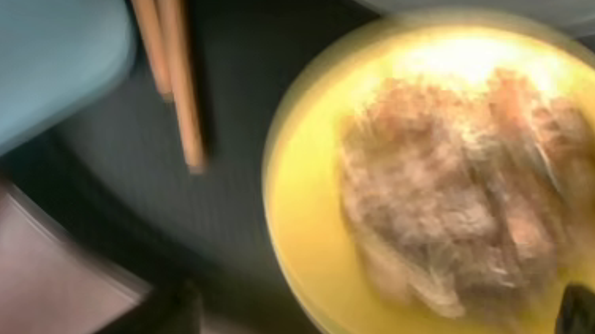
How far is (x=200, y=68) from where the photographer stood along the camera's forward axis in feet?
0.701

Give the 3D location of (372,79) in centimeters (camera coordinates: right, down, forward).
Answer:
(2.5, -2.8, 16.4)

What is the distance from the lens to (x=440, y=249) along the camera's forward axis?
179mm

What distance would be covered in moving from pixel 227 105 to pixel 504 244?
121mm

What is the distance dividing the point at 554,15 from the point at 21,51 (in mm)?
164

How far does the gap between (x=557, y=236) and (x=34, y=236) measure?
249 millimetres

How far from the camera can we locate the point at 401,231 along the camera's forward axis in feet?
0.596

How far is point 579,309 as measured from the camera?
8.1 centimetres

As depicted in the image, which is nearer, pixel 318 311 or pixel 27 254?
pixel 318 311

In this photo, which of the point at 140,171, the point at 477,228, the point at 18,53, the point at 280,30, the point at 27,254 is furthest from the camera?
the point at 27,254

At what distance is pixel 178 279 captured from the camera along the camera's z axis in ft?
0.839

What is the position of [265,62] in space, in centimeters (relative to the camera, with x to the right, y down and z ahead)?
(-1.2, -4.1, 20.3)

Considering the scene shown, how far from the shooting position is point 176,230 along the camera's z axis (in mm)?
251

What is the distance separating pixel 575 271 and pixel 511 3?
9.2 centimetres

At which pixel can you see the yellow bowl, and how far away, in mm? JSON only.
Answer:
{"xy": [309, 179], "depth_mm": 175}

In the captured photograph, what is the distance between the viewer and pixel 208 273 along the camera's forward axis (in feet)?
0.830

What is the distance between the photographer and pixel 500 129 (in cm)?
16.3

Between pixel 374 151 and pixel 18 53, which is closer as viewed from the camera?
pixel 18 53
